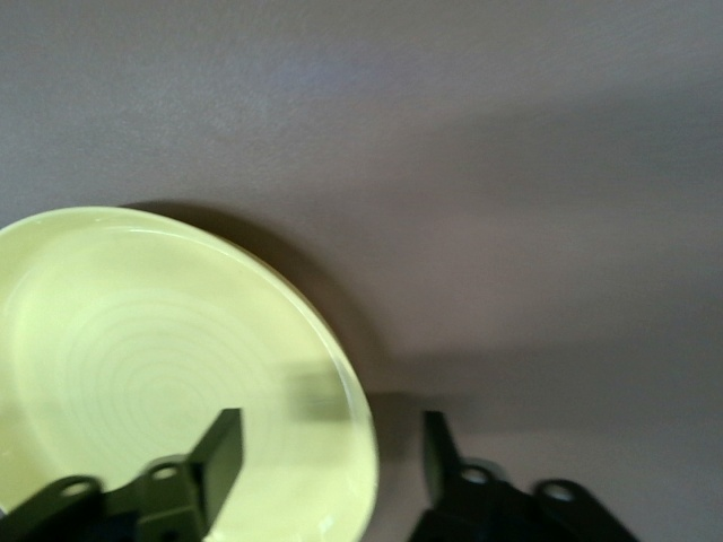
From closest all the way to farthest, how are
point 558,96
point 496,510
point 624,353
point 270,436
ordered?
1. point 496,510
2. point 558,96
3. point 624,353
4. point 270,436

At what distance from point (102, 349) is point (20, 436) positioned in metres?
0.069

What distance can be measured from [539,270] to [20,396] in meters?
0.224

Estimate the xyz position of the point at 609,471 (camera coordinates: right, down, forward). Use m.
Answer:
(0.093, 0.075, 0.164)

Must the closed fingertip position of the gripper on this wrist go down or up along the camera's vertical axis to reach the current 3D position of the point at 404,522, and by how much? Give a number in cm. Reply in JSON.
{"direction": "down", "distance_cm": 4.8}

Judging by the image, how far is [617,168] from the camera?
0.436 feet

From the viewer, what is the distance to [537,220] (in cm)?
14.1

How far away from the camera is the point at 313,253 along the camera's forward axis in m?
0.156

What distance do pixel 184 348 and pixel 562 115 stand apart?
157 mm

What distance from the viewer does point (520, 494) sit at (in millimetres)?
112

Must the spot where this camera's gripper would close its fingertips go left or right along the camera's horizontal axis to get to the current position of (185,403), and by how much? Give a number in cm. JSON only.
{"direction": "left", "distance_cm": 6.4}

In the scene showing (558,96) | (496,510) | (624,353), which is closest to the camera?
(496,510)

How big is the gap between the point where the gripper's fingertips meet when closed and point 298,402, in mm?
19

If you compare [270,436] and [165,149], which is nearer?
[165,149]

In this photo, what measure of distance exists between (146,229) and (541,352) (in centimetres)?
14.7

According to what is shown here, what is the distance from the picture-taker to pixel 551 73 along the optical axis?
128 millimetres

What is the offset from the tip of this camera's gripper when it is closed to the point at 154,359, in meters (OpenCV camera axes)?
(-0.075, -0.024, 0.013)

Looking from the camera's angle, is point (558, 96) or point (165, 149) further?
point (165, 149)

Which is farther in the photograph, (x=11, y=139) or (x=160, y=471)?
(x=11, y=139)

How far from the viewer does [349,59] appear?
0.445 ft

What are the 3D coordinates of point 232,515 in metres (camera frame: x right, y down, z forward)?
(-0.060, 0.110, 0.196)

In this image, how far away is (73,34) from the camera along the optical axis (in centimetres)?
14.7

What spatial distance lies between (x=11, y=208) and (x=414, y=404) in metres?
0.176

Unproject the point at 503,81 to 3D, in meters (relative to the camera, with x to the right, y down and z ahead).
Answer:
(0.042, -0.057, 0.131)

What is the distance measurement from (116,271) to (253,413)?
0.077 m

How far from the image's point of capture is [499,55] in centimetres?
12.9

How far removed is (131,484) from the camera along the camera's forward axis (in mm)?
111
